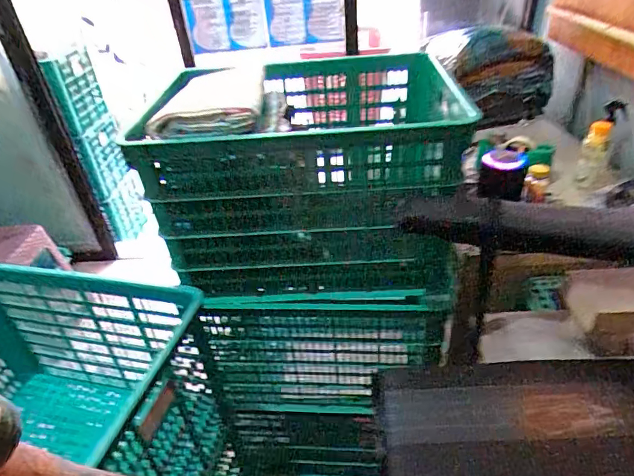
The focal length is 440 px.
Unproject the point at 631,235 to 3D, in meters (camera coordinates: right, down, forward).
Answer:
(0.538, -0.004, 0.745)

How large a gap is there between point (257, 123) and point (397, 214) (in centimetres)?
29.8

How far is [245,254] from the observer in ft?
2.815

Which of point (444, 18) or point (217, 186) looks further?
point (444, 18)

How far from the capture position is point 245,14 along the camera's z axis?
1.346 meters

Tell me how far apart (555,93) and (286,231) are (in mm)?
1099

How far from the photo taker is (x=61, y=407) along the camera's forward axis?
1.121 metres

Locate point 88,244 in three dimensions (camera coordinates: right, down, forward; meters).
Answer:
(-1.079, 0.033, 2.059)

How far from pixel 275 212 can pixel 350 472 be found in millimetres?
926

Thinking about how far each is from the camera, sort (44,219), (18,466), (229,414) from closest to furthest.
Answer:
(18,466)
(229,414)
(44,219)

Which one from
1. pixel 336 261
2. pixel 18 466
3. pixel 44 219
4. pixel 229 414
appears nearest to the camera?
pixel 18 466

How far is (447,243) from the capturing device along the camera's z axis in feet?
2.747

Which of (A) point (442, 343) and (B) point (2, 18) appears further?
(B) point (2, 18)

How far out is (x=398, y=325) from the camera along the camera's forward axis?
3.054 feet

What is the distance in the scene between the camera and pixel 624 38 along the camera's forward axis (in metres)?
1.075

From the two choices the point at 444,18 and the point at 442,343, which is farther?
the point at 444,18

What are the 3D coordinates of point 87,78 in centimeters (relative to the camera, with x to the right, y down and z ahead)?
(-96.7, -67.2, 183.7)

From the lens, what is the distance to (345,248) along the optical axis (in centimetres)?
85.7

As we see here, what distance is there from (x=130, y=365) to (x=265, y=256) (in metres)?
0.464

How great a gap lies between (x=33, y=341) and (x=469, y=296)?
102.6cm

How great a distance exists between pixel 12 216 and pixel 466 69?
194.2cm

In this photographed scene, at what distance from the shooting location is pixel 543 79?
1416mm

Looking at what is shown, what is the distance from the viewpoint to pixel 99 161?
207.2 centimetres
